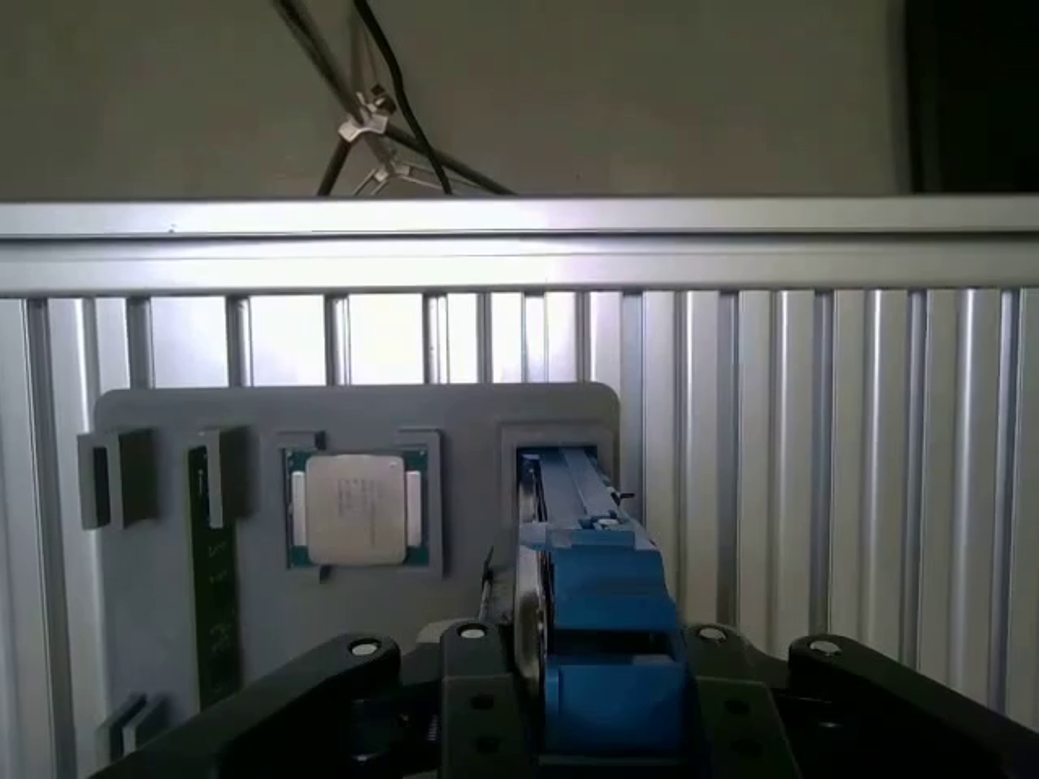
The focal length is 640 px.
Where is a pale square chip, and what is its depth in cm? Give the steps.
Pixel: (354, 490)
Opposite edges: (356, 455), (356, 565)
Apparent span = 565 − 455 = 110 px
Physical span ≈ 4.3 cm
Depth = focal length × physical span ÷ apparent span = 640 × 4.3 ÷ 110 = 25.0 cm
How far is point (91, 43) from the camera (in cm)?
101.5
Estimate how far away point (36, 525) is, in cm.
25.7
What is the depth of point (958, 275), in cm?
26.5
